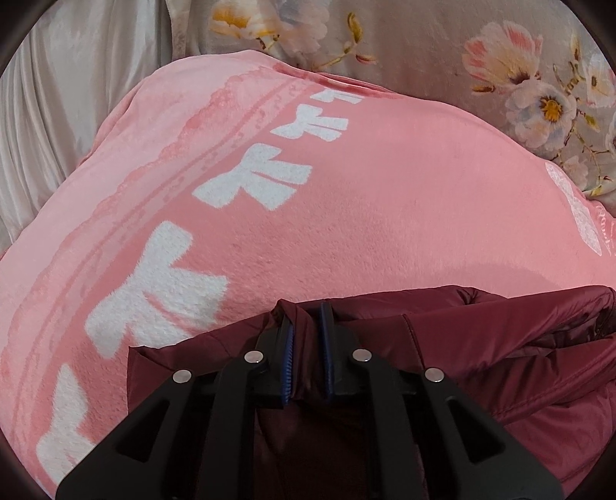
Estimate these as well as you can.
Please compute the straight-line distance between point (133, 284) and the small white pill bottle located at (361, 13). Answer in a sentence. I can't find the small white pill bottle in this picture.
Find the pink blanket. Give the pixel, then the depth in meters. (385, 200), 0.22 m
